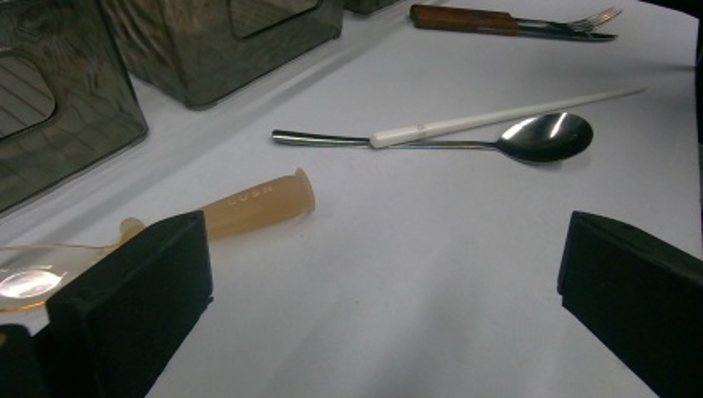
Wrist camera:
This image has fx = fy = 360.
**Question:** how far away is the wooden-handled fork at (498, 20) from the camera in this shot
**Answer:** 0.328m

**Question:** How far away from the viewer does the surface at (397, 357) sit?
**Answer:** 0.135m

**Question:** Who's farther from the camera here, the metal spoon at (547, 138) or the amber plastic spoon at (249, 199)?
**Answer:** the metal spoon

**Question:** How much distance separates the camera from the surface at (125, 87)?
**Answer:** 0.173m

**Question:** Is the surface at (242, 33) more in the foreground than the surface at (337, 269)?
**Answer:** no

